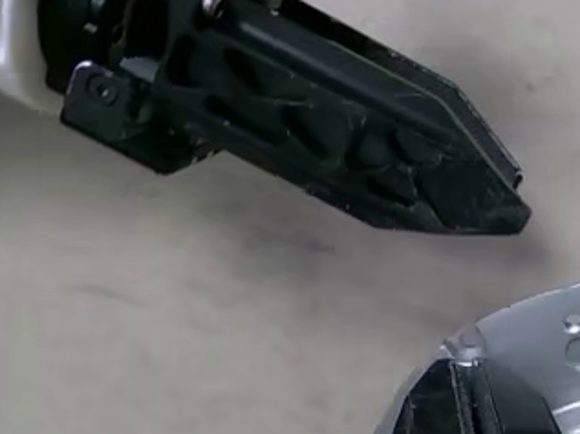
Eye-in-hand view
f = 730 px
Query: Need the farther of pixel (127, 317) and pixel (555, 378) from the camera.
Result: Pixel (127, 317).
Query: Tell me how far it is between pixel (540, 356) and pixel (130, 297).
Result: 13.4 centimetres.
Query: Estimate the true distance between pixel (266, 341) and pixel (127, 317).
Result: 3.9 centimetres.
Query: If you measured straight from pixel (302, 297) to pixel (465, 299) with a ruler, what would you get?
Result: 4.5 centimetres.
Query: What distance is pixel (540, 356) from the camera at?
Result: 9.7 centimetres.
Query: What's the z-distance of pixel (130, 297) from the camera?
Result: 20.6 centimetres.
